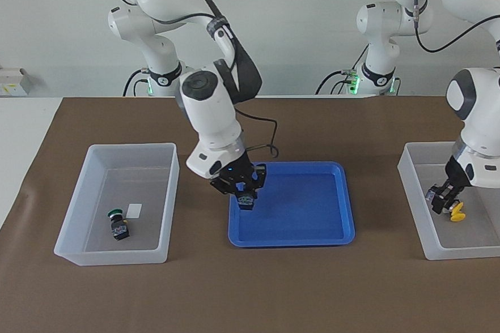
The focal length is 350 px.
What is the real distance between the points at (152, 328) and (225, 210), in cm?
33.3
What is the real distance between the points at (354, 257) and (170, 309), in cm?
47.0
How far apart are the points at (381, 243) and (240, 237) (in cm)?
37.6
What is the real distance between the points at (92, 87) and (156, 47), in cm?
101.7
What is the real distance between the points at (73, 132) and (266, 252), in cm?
74.6
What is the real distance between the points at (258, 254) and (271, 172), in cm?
25.7
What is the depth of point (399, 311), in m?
0.827
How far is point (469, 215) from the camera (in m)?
0.975
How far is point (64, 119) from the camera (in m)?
1.162
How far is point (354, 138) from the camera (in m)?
1.144
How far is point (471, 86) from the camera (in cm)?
65.3
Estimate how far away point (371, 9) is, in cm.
111.3
